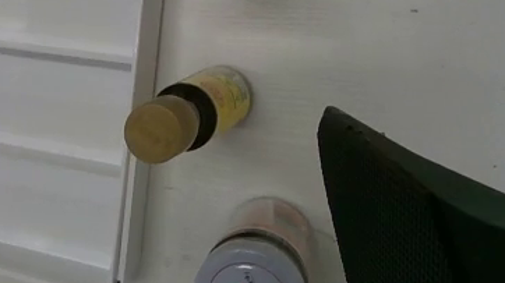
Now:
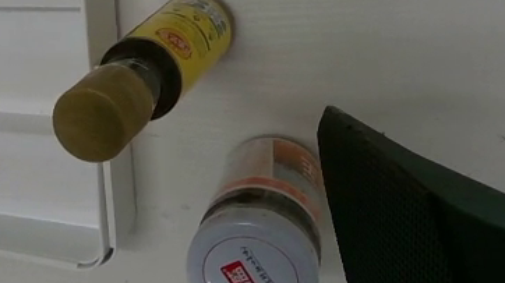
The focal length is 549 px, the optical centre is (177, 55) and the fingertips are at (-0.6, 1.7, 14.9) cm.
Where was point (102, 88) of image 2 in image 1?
[167, 107]
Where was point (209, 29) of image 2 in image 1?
[237, 93]
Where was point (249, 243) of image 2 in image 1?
[251, 269]
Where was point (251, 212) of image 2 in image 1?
[255, 244]
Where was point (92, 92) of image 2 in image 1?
[160, 108]
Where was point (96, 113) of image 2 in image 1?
[161, 124]
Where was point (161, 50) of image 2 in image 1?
[204, 96]
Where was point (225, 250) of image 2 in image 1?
[229, 274]
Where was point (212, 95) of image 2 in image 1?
[226, 157]
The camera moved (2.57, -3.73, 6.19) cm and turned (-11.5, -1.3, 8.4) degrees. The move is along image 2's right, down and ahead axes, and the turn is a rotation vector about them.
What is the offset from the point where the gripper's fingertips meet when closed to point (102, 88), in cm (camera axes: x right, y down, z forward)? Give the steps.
Same point in image 1: (167, 107)
Lens distortion: small
Without the rotation = (167, 107) rotated by (11.5, 1.3, -8.4) degrees = (179, -3)
Shift in y = -3 − 88 = -91 px
Pixels from centre = -3 − 55 = -58 px
Depth = (focal length × move down − pixels from centre × move ahead) / shift = (549 × (-3.73) − (-58) × 6.19) / (-91) = (-2047.77 − (-359.02)) / (-91) = -1688.75 / (-91) = 18.6 cm
Right of the camera = (x − centre x) × depth / focal length = (102 − 177) × 18.6 / 549 = -2.5 cm
Down from the camera = (y − centre y) × depth / focal length = (88 − 55) × 18.6 / 549 = 1.1 cm
From the fingertips = (right, down, depth) − fingertips = (-2.5, 1.1, 18.6) − (-0.6, 1.7, 14.9) = (-1.9, -0.6, 3.7) cm
Between the fingers? no
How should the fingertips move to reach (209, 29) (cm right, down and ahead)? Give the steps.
Same point in image 1: (237, 93)
Lens distortion: small
Without the rotation = (237, 93) rotated by (11.5, 1.3, -8.4) degrees = (247, -28)
Shift in y = -28 − 29 = -57 px
Pixels from centre = -28 − 55 = -83 px
Depth = (focal length × move down − pixels from centre × move ahead) / shift = (549 × (-3.73) − (-83) × 6.19) / (-57) = (-2047.77 − (-513.77)) / (-57) = -1534 / (-57) = 26.9 cm
Right of the camera = (x − centre x) × depth / focal length = (209 − 177) × 26.9 / 549 = 1.6 cm
Down from the camera = (y − centre y) × depth / focal length = (29 − 55) × 26.9 / 549 = -1.3 cm
From the fingertips = (right, down, depth) − fingertips = (1.6, -1.3, 26.9) − (-0.6, 1.7, 14.9) = (2.2, -3.0, 12.0) cm
Between the fingers? no
